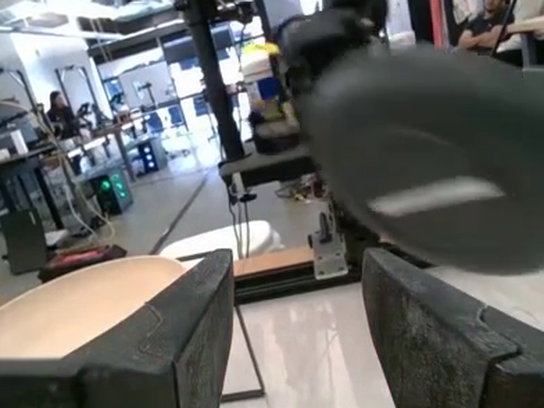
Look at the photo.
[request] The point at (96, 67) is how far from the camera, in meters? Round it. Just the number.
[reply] 5.04
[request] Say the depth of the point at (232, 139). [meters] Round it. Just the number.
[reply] 1.06
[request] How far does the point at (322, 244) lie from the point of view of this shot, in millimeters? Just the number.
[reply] 783
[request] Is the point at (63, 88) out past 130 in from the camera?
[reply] Yes
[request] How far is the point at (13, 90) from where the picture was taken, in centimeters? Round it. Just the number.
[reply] 465
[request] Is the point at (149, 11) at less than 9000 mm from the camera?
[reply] Yes
